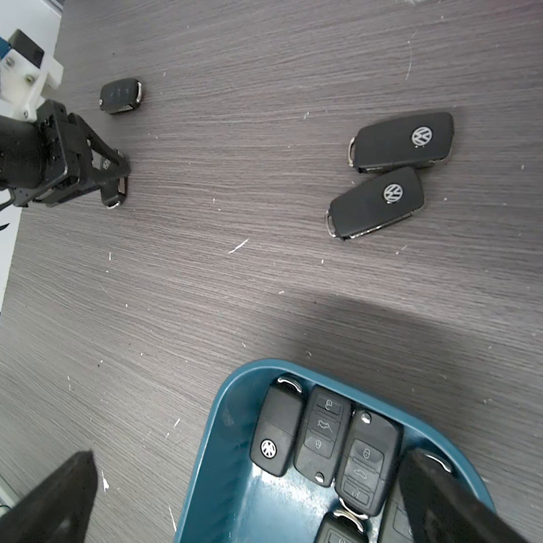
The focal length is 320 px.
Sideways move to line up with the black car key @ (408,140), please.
10.4 cm to the right

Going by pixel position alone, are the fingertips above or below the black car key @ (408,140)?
below

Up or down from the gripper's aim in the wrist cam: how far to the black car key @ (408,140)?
7.3 cm up

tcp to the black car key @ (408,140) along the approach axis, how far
18.2 cm

